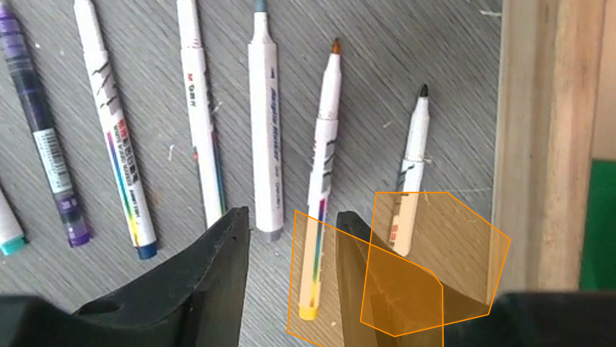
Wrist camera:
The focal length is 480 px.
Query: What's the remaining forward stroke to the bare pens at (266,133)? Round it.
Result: 0.07 meters
